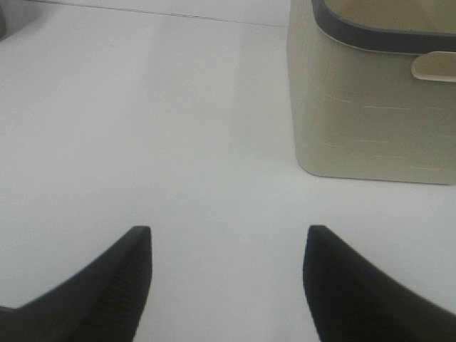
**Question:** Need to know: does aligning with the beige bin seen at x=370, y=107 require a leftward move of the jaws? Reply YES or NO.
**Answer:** NO

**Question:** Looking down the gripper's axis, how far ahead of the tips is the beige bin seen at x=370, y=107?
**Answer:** 24.0cm

